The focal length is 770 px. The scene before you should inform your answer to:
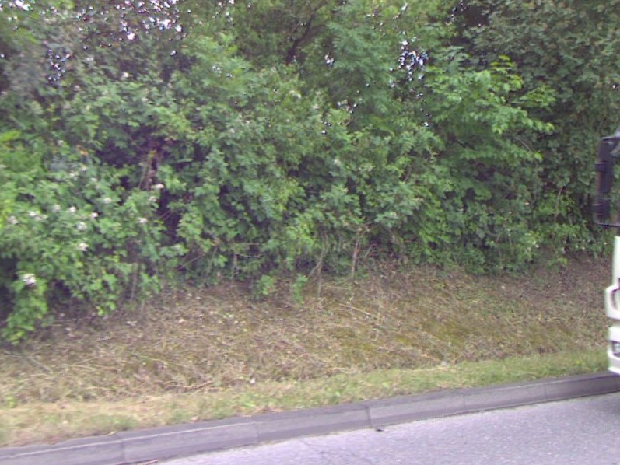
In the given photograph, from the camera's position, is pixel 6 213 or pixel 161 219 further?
pixel 161 219

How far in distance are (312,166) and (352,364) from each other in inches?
103

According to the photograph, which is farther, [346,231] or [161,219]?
[346,231]

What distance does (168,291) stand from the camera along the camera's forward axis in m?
7.52

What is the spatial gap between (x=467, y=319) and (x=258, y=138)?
10.4 feet

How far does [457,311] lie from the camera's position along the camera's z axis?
9.55m

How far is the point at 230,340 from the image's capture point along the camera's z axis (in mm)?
7362

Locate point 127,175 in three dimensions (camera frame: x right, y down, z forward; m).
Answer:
(-1.88, -0.57, 7.72)

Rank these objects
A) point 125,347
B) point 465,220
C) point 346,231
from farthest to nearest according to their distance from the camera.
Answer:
point 465,220
point 346,231
point 125,347

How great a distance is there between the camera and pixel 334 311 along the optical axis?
8521 mm

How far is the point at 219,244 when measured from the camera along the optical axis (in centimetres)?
828

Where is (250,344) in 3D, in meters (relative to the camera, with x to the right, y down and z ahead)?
(-0.58, 1.03, 7.39)

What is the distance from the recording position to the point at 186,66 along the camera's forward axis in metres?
8.44

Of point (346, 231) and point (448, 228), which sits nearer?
point (346, 231)

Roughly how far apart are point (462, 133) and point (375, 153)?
2121mm

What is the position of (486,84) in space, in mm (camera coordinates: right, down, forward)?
(2064, -1716, 9768)

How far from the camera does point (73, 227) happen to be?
649cm

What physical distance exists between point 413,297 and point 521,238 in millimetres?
1961

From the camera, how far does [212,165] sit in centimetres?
788

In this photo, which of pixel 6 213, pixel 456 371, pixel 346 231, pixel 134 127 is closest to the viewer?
pixel 6 213

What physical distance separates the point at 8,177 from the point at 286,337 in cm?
311

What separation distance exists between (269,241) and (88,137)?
219 centimetres

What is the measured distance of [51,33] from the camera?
751cm
